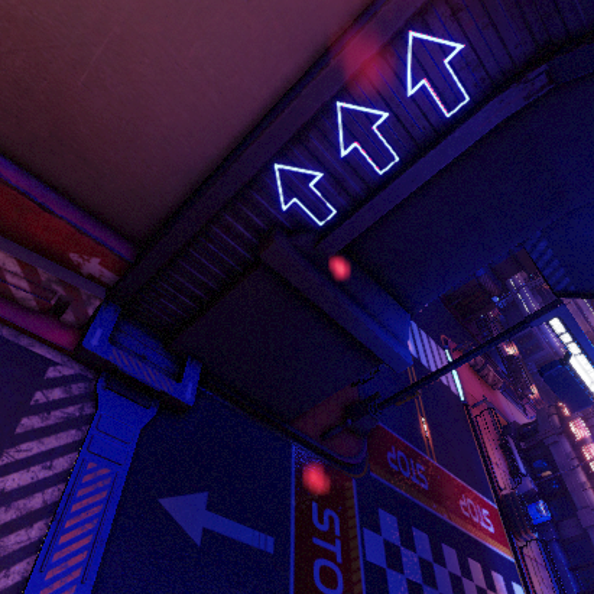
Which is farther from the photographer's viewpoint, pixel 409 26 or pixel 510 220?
pixel 510 220

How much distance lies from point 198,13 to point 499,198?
5896mm

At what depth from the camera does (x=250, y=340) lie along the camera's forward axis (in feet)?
34.3

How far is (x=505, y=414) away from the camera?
3142 centimetres

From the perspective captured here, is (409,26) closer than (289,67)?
Yes

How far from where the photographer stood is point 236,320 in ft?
33.2

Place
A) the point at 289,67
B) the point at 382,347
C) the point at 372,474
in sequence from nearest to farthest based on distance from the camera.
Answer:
the point at 289,67 → the point at 382,347 → the point at 372,474

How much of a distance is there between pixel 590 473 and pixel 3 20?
2810cm

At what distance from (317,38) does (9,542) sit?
28.8 feet

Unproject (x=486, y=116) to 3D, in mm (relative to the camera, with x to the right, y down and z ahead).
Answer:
(3090, -2853, 7722)

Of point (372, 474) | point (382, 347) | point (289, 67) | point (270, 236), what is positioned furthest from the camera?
point (372, 474)

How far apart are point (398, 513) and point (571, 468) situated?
14.0 m

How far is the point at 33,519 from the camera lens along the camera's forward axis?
679 centimetres

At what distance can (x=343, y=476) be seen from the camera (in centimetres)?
1305

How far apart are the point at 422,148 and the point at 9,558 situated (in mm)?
8953

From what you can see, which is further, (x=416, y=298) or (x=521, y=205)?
(x=416, y=298)

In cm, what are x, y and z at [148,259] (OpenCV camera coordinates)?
(-285, -65, 942)

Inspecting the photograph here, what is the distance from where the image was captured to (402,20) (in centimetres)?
703

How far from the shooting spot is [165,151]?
896 cm

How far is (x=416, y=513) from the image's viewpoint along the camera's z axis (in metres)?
14.9

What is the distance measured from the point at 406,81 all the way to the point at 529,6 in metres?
1.87

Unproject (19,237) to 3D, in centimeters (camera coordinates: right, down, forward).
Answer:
(-517, -102, 934)

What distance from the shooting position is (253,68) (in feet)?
26.7
